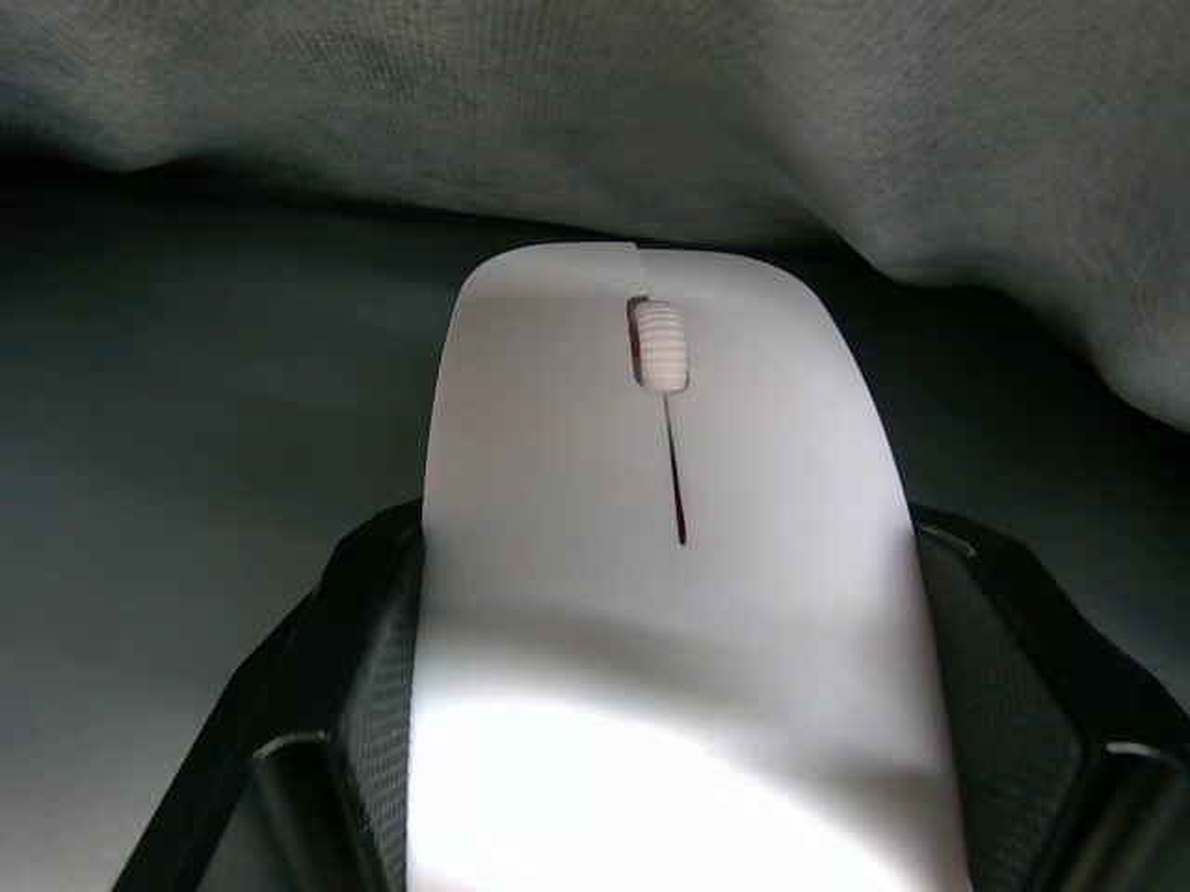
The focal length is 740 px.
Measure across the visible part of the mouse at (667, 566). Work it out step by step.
True span ≈ 5.6 cm
Edge pixels: (424, 566), (915, 566)
Span in pixels = 915 - 424 = 491 px
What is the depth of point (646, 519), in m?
0.083
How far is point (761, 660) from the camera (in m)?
0.075
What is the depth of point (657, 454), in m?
0.088
